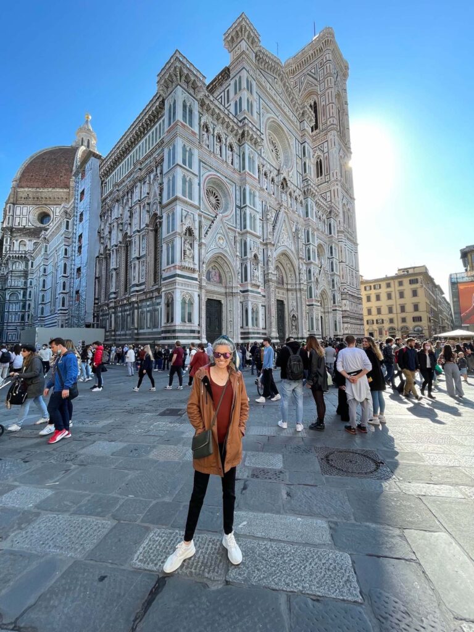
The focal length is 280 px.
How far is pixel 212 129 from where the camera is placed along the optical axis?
22.0 m

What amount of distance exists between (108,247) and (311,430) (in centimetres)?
2748

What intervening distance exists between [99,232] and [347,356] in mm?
30931

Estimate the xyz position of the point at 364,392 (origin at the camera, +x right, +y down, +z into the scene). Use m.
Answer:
(2.36, 1.41, 5.13)

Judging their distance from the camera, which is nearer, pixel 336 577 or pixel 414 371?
pixel 336 577

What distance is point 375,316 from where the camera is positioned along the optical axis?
61.3 metres

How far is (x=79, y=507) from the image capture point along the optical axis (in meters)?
2.74

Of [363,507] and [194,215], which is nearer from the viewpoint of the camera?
[363,507]

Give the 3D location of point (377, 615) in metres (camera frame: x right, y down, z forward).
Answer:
(0.82, 1.74, 1.62)

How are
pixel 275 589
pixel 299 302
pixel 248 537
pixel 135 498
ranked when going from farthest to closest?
1. pixel 299 302
2. pixel 135 498
3. pixel 248 537
4. pixel 275 589

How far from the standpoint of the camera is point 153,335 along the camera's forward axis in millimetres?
19875

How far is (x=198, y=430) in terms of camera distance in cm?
226

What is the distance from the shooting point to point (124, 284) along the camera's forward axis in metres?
24.7

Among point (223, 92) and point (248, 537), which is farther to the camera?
point (223, 92)

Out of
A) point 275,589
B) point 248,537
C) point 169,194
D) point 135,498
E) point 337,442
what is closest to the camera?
point 275,589

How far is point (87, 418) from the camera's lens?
6156mm

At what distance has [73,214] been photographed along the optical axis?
33938 mm

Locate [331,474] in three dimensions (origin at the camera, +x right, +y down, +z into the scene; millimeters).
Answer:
(1164, 1957, 3434)

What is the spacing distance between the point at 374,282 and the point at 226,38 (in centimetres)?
5134

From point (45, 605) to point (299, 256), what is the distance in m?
30.3

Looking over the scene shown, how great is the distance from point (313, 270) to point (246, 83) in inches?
731

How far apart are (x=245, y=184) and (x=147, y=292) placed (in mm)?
12362

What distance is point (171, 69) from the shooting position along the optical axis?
19.3 m
